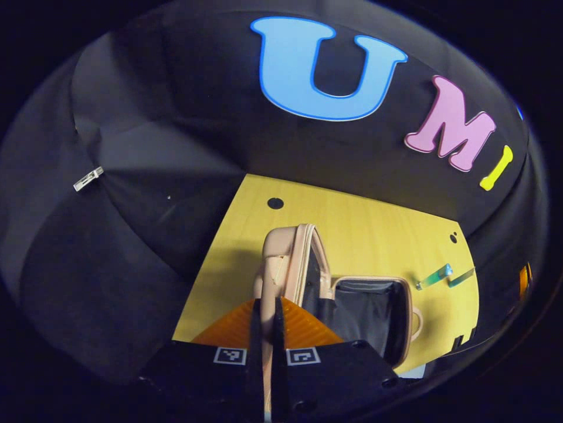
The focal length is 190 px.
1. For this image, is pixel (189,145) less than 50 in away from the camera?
yes
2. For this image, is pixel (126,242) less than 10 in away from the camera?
no
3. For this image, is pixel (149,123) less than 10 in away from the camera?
no
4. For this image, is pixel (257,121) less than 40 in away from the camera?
yes
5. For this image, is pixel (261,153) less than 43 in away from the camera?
yes
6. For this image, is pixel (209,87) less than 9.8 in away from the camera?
no
